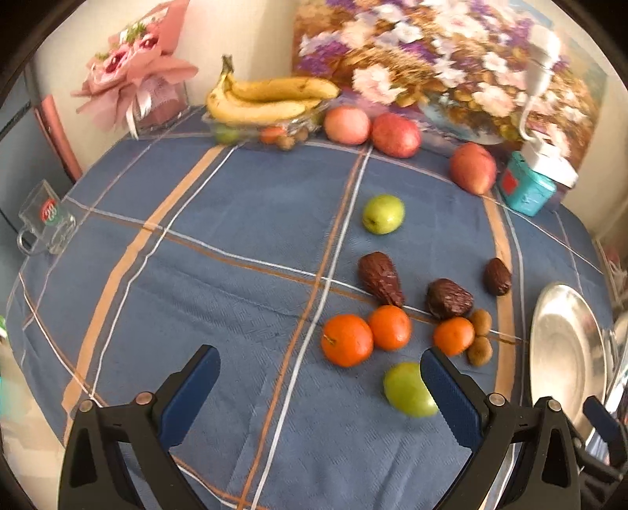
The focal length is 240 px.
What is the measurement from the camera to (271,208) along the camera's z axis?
0.860 feet

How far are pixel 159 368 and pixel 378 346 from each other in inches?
7.53

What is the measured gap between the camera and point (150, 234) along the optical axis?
9.49 inches

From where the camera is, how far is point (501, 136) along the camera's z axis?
0.273 meters

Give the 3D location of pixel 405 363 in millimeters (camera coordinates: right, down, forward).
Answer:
(65, 65, 162)

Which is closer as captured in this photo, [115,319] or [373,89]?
[115,319]

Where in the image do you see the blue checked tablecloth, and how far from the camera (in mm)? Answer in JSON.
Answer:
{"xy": [220, 219], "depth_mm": 254}

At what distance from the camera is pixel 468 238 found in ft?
0.814

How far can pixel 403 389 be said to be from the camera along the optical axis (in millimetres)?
149

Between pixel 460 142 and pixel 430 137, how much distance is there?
0.056 metres

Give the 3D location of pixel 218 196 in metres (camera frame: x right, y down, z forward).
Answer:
(-0.125, -0.099, 0.273)

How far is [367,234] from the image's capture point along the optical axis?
0.249 meters

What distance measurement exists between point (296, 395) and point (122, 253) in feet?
0.863

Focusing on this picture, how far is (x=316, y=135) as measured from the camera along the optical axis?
1.133 ft

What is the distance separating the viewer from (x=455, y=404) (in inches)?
2.75

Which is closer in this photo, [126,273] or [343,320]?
[343,320]

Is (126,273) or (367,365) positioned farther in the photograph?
(126,273)

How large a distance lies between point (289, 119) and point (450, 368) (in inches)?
13.20
